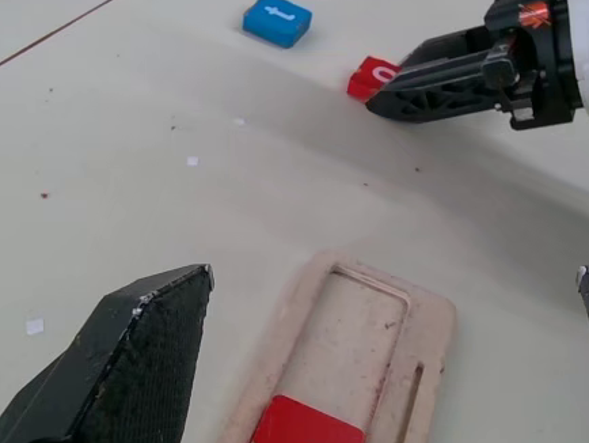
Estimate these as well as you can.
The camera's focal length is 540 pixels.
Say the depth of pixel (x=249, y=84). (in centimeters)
From the look of it, pixel (x=249, y=84) is 27.2 cm from the camera.

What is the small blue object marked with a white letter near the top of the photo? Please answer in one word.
Block

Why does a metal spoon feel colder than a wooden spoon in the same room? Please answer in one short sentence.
Metal conducts heat away from the hand faster than wood does.

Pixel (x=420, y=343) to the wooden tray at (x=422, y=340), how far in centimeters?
The distance separating pixel (x=420, y=343) and the wooden tray at (x=422, y=340) is roughly 0.2 cm.

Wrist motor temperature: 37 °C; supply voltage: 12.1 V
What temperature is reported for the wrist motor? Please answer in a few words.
37 °C

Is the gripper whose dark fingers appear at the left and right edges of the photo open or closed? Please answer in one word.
Open

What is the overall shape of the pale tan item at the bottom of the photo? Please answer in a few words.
Rectangular with rounded corners

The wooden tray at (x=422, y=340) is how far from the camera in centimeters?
The wooden tray at (x=422, y=340) lies at roughly 18.9 cm from the camera.

